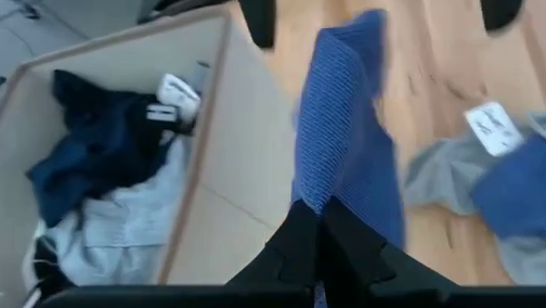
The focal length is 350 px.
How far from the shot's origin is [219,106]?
0.25 metres

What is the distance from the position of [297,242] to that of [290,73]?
0.44 meters

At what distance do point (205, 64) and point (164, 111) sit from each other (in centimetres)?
6.1

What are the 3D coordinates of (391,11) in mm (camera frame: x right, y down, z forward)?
(157, -189, 459)

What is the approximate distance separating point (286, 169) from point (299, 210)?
0.26 metres

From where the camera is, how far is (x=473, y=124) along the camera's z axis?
1.084 feet

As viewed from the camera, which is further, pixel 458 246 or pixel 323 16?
pixel 323 16

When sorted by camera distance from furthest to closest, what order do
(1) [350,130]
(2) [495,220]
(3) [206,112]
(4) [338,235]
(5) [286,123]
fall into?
(5) [286,123] → (2) [495,220] → (3) [206,112] → (1) [350,130] → (4) [338,235]

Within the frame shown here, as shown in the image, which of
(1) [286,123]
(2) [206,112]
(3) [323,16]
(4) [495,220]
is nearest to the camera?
(2) [206,112]

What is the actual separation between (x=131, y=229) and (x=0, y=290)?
0.20m

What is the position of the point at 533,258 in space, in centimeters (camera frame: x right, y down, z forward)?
(21.4, 8.6, 27.7)

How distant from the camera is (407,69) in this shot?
0.41m

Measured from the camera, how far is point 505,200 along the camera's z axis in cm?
29.1

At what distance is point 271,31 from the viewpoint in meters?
0.10

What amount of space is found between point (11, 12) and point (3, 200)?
407.4 cm

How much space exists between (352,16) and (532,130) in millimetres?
274

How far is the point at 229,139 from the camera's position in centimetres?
26.0

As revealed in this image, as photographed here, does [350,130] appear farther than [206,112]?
No

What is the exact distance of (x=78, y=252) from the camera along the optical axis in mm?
310

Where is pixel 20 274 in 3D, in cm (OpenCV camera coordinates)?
(-28.2, 13.5, 39.7)

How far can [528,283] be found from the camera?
10.76 inches

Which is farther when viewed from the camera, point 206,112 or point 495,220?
point 495,220

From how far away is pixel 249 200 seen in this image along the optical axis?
287 mm
